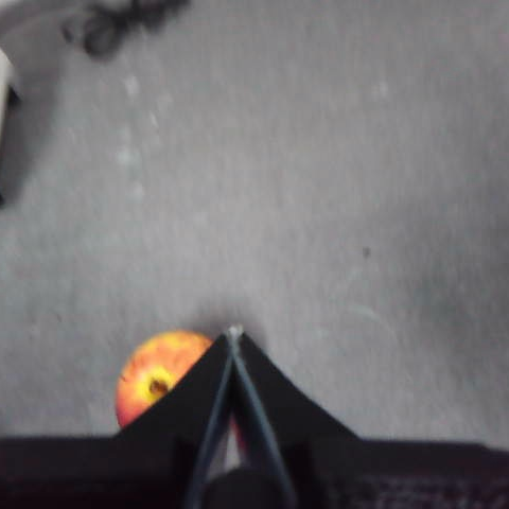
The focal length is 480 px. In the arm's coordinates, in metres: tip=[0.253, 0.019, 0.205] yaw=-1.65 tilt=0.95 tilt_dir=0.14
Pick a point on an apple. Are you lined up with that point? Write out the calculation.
Apple: pixel (162, 376)
Where the gripper would land if lowered vertically: (320, 454)
Offset right in the picture ≈ -0.079 m
Offset up in the picture ≈ 0.033 m
Picture right, in the arm's axes = (cos(yaw), sin(yaw)) = (cos(-1.65), sin(-1.65)) = (-0.079, -0.997)
Picture up, in the arm's axes = (-sin(yaw), cos(yaw)) = (0.997, -0.079)
Move = offset right × picture right + offset up × picture up = -0.079 × (-0.079, -0.997) + 0.033 × (0.997, -0.079) = (0.039, 0.076) m
New position = tip + move = (0.253, 0.019) + (0.039, 0.076) = (0.292, 0.095) m
Distance to move = √(0.039² + 0.076²) = 0.085 m
Lined up (within 0.02 m)? 0.085 ≥ 0.02, so no
